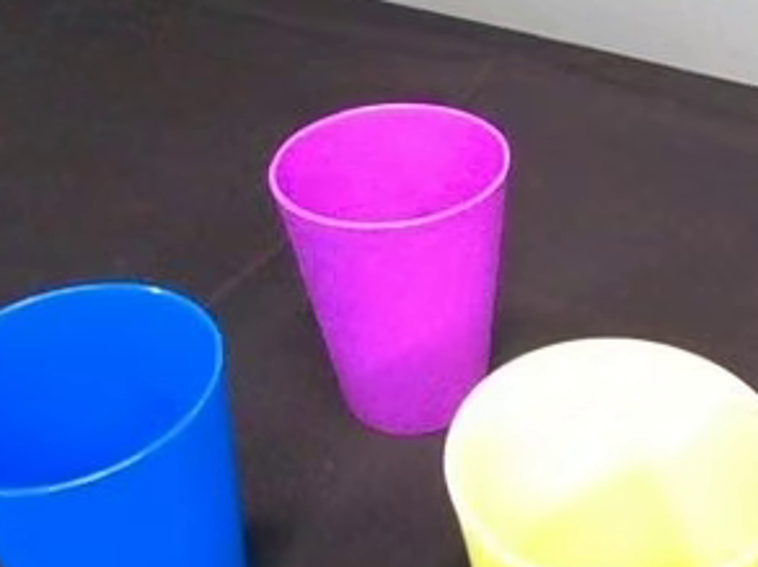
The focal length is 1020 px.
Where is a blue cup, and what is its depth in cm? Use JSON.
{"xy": [65, 423], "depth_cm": 24.4}
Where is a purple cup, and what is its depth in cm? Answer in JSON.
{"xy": [386, 190], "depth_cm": 30.5}
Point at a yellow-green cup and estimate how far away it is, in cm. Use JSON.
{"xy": [622, 475], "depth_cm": 22.6}
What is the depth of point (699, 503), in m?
0.217
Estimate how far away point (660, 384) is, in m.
0.209
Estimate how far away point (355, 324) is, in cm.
27.4
